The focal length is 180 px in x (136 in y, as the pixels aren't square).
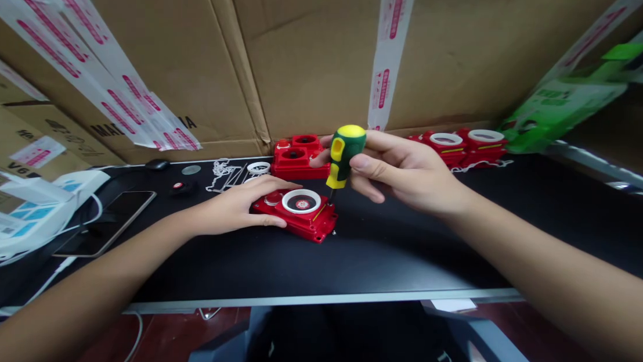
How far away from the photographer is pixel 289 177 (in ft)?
1.195

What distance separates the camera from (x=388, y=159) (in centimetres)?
19.4

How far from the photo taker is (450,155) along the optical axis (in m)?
0.404

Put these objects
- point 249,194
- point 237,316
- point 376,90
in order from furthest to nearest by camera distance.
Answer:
1. point 237,316
2. point 376,90
3. point 249,194

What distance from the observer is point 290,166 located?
358 mm

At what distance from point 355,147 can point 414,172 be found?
61mm

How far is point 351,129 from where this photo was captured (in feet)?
0.515

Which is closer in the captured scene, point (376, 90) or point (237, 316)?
point (376, 90)

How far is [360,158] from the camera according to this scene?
0.555ft

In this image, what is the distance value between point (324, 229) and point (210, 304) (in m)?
0.187

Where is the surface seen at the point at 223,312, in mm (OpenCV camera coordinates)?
(-455, 815, 739)

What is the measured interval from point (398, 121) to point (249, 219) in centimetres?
42.1

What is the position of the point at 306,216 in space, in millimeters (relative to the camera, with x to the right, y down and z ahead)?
(-20, 61, 230)

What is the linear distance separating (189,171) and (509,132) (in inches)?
28.71

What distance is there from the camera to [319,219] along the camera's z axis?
0.828 feet

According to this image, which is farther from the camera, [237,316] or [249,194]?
[237,316]

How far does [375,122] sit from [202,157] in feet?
1.443

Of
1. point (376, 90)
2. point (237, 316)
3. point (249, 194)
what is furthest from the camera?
point (237, 316)

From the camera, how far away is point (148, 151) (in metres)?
0.399

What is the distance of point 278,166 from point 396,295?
1.028 ft

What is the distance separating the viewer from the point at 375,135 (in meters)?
0.182

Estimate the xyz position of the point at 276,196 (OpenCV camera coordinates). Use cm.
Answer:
(-7.0, 3.1, 26.6)
